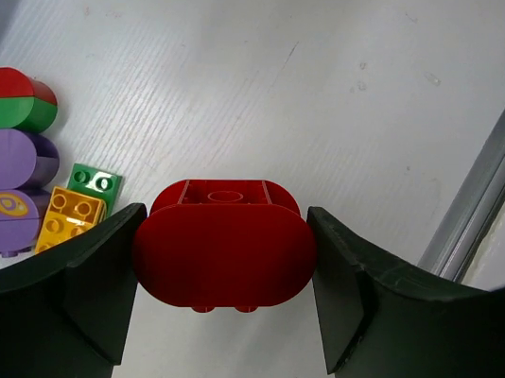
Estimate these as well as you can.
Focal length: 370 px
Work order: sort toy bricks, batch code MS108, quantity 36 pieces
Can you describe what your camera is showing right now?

I see a rounded red toy brick between two dark gripper fingers above a pale, scuffed surface, with several colourful toy bricks off to the left.

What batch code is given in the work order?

The batch code is MS108.

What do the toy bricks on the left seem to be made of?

They seem to be made of hard, shiny plastic.

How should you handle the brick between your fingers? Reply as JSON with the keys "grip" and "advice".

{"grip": "gentle but firm, on opposite sides", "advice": "Keep the brick level and avoid squeezing harder than needed, so its curved ends don't slip out."}

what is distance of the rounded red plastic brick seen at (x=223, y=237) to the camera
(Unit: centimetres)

about 12.2 cm

